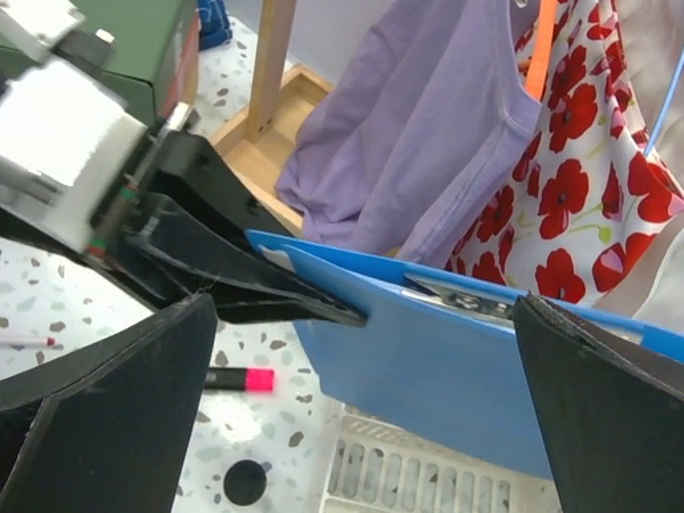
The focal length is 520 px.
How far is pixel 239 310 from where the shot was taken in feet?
0.898

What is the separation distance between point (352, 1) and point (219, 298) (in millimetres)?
650

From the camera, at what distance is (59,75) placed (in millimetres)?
161

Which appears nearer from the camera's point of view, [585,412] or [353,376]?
[585,412]

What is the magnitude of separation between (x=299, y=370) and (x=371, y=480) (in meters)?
0.153

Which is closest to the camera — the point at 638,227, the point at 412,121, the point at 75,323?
the point at 638,227

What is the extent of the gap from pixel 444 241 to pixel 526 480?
1.292ft

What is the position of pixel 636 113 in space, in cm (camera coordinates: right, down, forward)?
(22.3, -10.8, 37.9)

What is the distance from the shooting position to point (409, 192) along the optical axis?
50.5cm

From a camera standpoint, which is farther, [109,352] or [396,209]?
[396,209]

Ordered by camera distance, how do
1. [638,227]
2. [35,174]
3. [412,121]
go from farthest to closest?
1. [412,121]
2. [638,227]
3. [35,174]

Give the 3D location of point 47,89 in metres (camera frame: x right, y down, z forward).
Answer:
(-0.089, -0.050, 0.159)

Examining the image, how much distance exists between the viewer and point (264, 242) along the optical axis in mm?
239

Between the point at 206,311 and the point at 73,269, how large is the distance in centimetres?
57.4

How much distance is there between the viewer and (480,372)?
267 millimetres

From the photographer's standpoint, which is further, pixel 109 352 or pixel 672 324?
pixel 672 324

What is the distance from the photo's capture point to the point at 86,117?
16.4 cm

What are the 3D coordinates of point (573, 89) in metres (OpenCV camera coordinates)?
(0.198, -0.143, 0.433)

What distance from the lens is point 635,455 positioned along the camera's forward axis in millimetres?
83

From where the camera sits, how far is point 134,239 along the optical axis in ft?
0.666

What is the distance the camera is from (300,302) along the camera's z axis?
26.1 cm

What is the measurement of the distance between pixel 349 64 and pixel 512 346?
49.1cm

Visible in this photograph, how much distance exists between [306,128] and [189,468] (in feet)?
1.478
